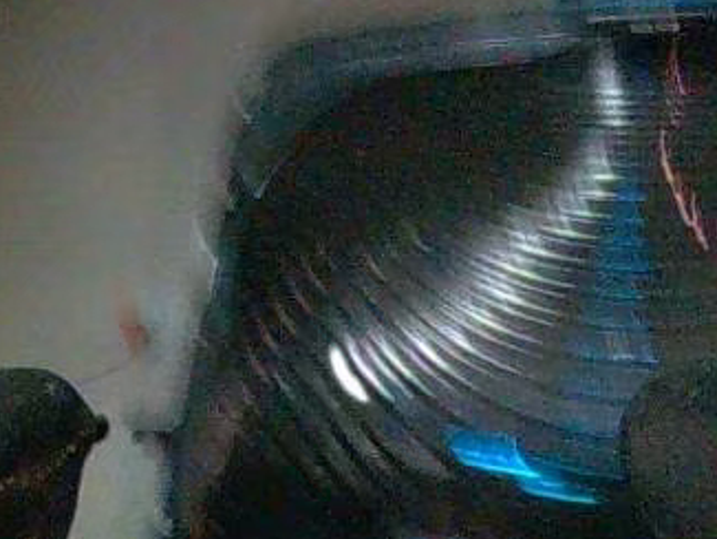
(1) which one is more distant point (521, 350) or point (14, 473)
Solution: point (521, 350)
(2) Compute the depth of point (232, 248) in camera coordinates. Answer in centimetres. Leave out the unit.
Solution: 52.7
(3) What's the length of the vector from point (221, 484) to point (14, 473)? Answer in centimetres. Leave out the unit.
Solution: 42.7
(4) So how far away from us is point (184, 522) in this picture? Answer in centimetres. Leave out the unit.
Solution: 48.6
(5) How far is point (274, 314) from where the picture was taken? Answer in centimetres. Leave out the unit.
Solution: 51.7
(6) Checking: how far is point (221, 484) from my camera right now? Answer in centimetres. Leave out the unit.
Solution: 49.1
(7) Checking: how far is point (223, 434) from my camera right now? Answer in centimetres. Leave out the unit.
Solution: 49.9
